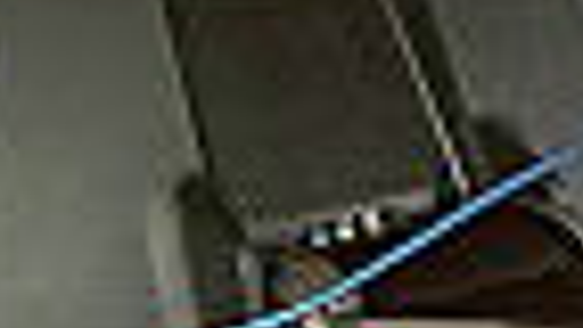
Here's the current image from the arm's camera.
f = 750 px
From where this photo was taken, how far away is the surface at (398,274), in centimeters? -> 38.9
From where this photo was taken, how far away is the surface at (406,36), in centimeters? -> 54.9
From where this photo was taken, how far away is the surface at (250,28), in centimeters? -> 50.7
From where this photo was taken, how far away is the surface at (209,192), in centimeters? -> 43.3
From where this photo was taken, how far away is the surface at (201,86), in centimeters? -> 48.3
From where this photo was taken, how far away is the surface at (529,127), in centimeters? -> 54.3
